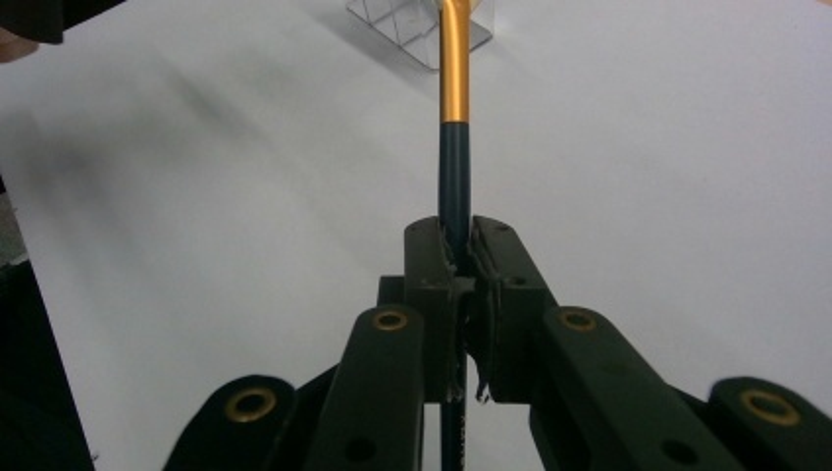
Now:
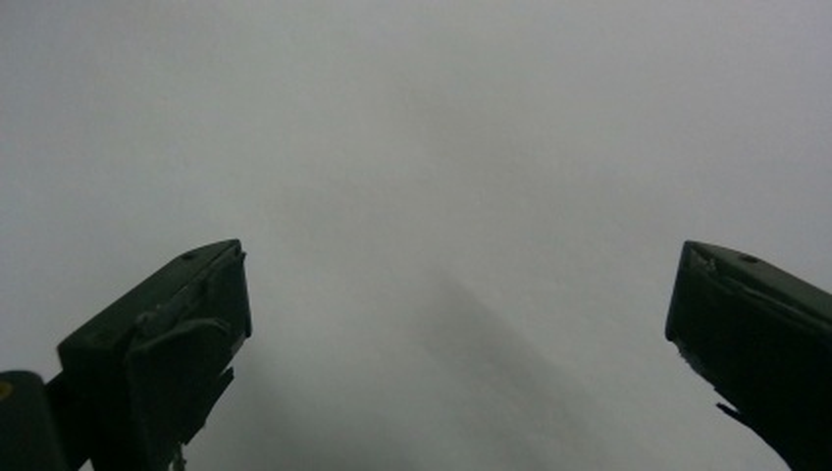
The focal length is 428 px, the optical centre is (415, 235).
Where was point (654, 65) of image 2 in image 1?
[755, 240]
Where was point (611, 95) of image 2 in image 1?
[713, 270]
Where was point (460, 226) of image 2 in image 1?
hidden
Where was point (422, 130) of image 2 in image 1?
hidden
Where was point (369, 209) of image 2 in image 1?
hidden
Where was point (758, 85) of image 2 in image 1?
out of view
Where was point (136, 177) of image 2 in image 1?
[300, 343]
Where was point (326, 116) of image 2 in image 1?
hidden
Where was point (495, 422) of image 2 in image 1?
out of view
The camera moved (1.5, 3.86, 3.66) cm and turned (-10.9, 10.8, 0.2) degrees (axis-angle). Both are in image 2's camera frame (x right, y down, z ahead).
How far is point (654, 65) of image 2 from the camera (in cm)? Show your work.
Same point in image 1: (755, 240)
Lens distortion: small
With the camera's turn undone = (755, 240) rotated by (10.9, -10.8, -0.2) degrees = (643, 161)
Shift in y = 161 − 65 = 96 px
Pixels from centre = 161 − 235 = -74 px
Depth = (focal length × move down − pixels from centre × move ahead) / shift = (428 × 3.86 − (-74) × 3.66) / 96 = (1652.08 − (-270.84)) / 96 = 1922.92 / 96 = 20.0 cm
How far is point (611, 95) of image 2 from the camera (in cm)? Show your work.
Same point in image 1: (713, 270)
Lens distortion: small
With the camera's turn undone = (713, 270) rotated by (10.9, -10.8, -0.2) degrees = (606, 188)
Shift in y = 188 − 95 = 93 px
Pixels from centre = 188 − 235 = -47 px
Depth = (focal length × move down − pixels from centre × move ahead) / shift = (428 × 3.86 − (-47) × 3.66) / 93 = (1652.08 − (-172.02)) / 93 = 1824.1 / 93 = 19.6 cm
